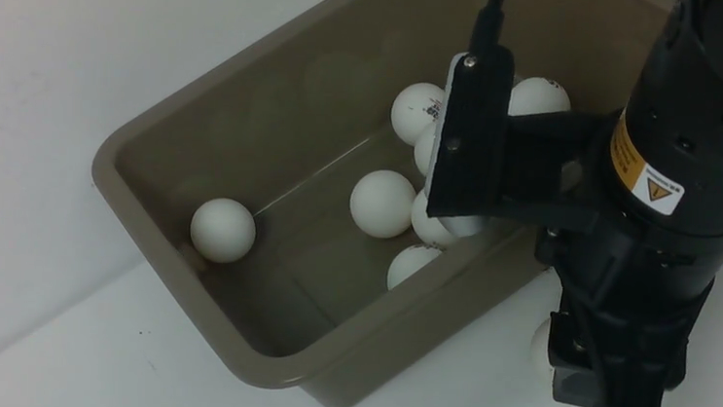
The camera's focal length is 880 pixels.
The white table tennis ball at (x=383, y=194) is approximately 3.6 cm in width.
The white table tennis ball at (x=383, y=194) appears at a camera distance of 50.3 cm.
